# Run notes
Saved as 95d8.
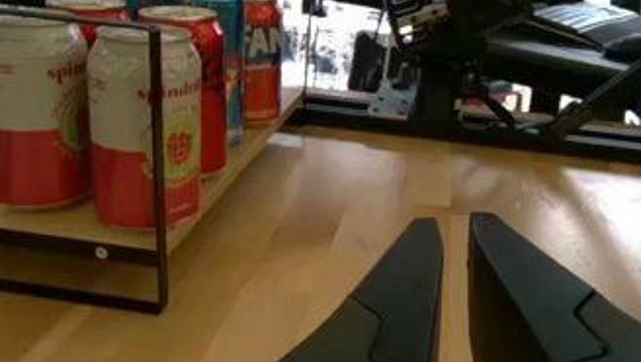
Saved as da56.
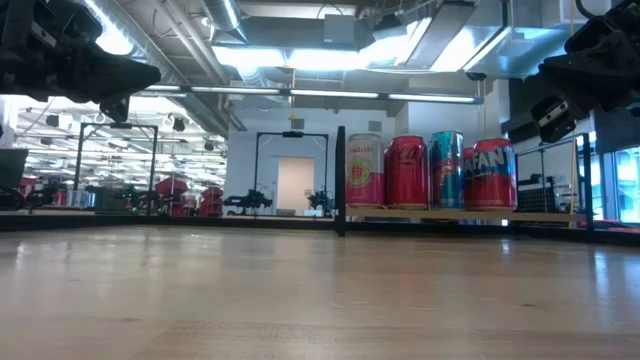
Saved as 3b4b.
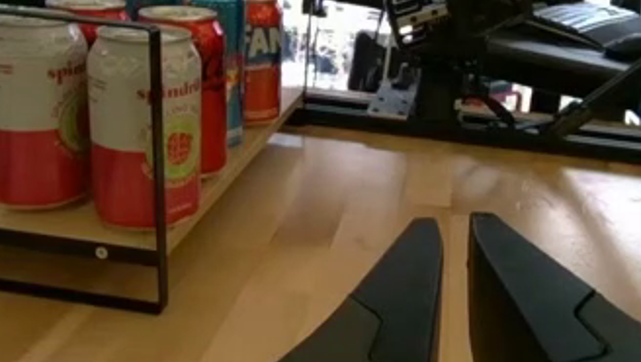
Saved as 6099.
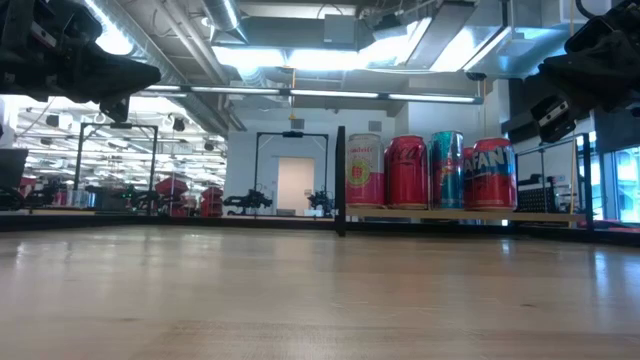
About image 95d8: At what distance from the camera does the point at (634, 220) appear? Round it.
57 centimeters
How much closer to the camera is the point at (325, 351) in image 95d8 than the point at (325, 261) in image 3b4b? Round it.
42 centimeters
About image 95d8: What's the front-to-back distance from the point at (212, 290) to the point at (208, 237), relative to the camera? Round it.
7 centimeters
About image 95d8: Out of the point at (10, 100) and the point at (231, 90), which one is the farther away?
the point at (231, 90)
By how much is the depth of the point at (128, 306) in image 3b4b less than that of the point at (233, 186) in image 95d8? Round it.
17 centimeters
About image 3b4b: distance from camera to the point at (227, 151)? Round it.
53 centimeters
